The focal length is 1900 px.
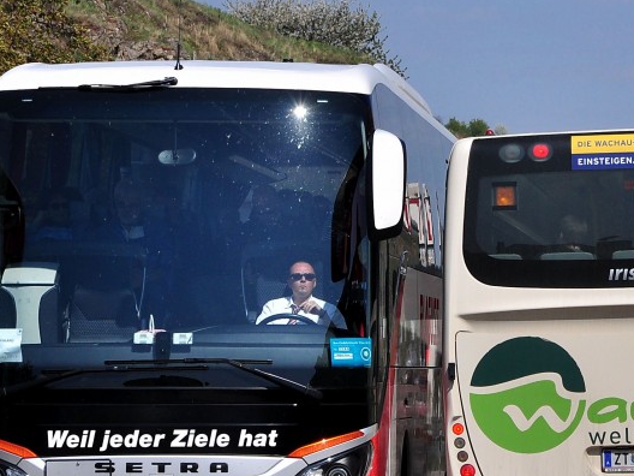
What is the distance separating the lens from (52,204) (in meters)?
12.7

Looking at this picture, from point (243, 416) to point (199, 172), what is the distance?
1.67 metres

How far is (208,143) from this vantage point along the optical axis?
503 inches

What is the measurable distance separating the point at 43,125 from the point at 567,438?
408 centimetres

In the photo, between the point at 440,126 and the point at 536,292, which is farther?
the point at 440,126

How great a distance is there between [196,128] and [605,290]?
296cm

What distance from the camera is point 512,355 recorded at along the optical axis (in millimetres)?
12698

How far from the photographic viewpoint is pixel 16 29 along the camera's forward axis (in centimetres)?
3288

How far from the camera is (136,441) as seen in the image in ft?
40.3

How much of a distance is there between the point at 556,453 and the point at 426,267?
3.00m

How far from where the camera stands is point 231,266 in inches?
488

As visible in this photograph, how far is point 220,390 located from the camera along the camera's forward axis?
12.2 meters

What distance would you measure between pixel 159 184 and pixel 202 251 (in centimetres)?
57

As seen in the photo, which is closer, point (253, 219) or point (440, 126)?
point (253, 219)

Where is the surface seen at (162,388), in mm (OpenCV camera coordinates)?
(-985, 965, 12246)

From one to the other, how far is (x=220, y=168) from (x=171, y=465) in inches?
78.0

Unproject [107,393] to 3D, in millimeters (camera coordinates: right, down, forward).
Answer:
(-1342, 998, 12299)

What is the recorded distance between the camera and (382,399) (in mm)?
12633

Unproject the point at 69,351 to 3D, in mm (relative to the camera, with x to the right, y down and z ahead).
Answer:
(-1602, 735, 12423)

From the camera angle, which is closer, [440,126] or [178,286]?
[178,286]

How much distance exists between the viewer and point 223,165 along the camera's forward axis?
1268cm
